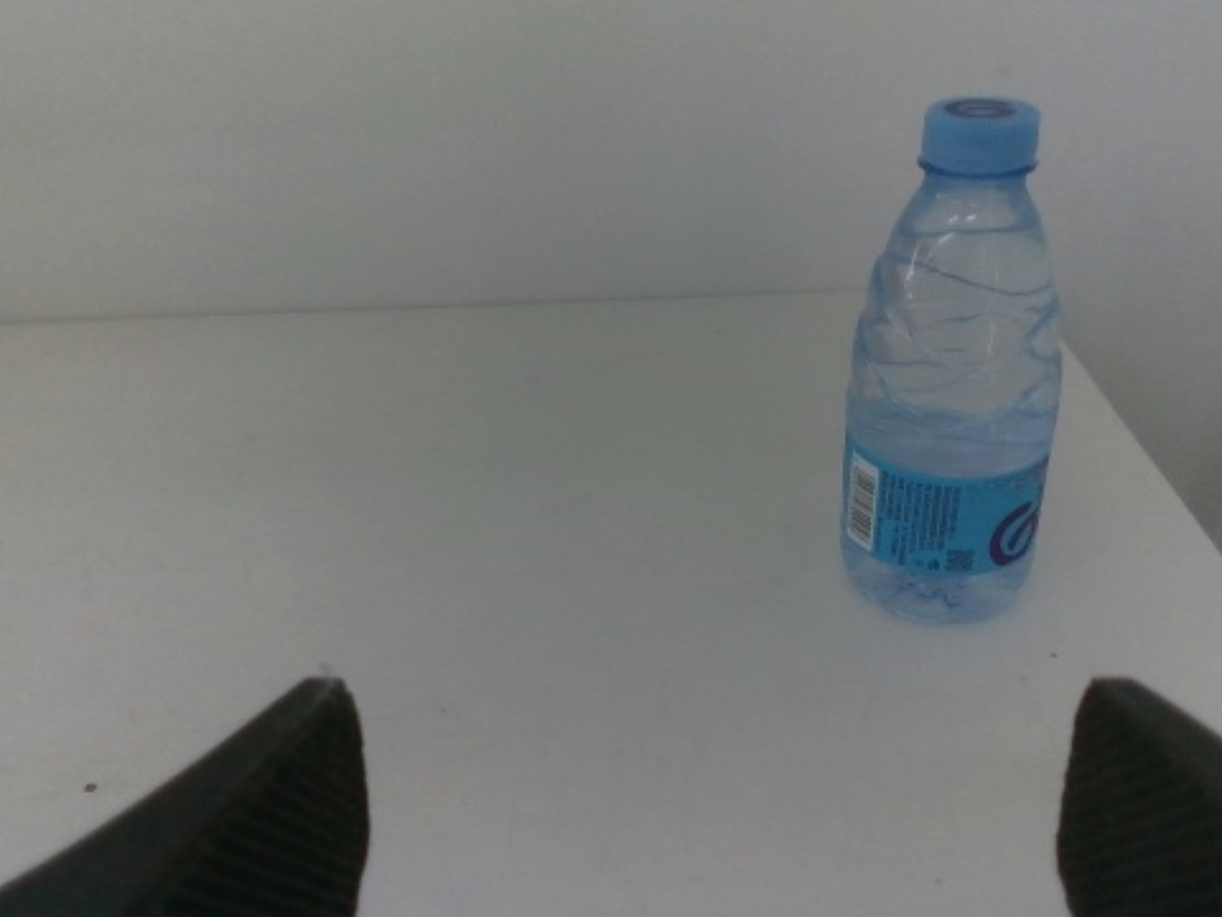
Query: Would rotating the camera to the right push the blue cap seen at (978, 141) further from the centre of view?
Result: No
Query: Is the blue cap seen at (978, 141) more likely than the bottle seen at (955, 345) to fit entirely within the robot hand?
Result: Yes
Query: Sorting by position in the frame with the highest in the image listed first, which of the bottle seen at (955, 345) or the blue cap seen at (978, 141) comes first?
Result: The blue cap
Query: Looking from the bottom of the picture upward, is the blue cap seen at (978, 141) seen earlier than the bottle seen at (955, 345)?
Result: No
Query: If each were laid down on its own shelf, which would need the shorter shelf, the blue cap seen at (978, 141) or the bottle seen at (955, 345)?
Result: The blue cap
